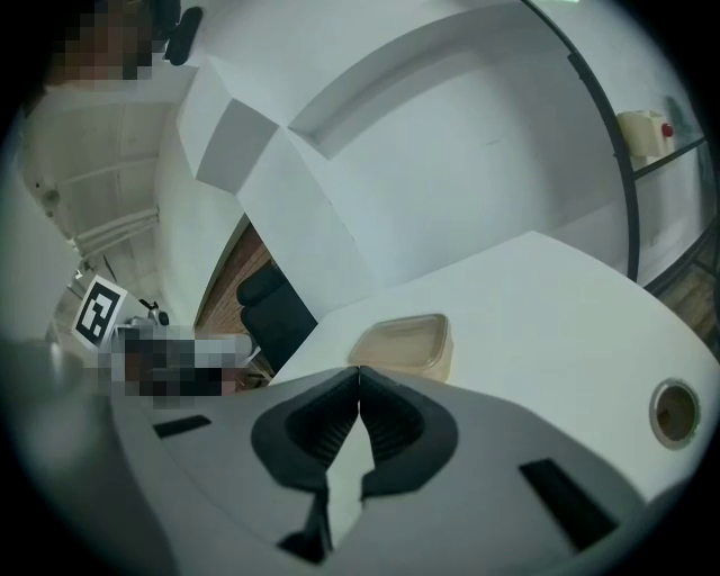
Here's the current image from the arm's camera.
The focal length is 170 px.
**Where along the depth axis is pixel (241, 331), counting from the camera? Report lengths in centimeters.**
The camera is 168.7 centimeters from pixel (241, 331).

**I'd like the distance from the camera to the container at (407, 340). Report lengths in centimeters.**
It's 23.9 centimeters away.

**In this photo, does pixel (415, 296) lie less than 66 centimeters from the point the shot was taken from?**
Yep

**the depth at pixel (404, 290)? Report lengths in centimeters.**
50.3 centimeters, roughly.

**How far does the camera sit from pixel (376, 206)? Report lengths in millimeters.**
That's 651 millimeters.

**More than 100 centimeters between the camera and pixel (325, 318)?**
Nope

